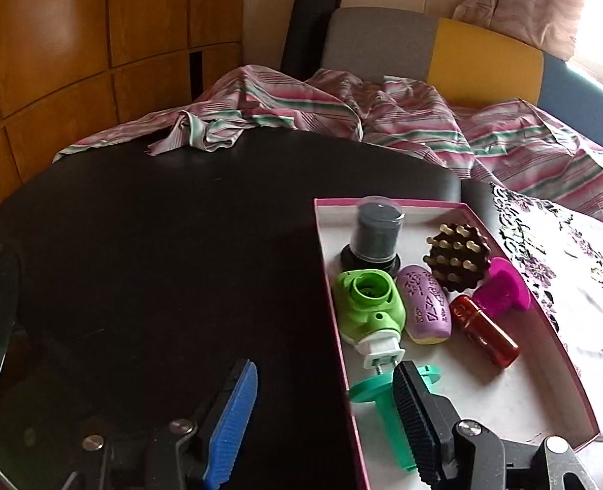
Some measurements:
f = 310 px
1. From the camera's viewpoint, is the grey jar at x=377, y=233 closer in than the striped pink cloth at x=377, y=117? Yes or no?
yes
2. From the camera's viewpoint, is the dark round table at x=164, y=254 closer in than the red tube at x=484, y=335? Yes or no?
no
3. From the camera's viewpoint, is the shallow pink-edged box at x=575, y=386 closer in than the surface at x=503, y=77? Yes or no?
yes
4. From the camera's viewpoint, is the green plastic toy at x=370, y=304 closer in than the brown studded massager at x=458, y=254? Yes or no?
yes
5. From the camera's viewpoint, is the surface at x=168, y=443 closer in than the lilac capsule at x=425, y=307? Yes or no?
yes
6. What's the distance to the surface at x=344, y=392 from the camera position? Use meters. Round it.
It's 0.17 m away.
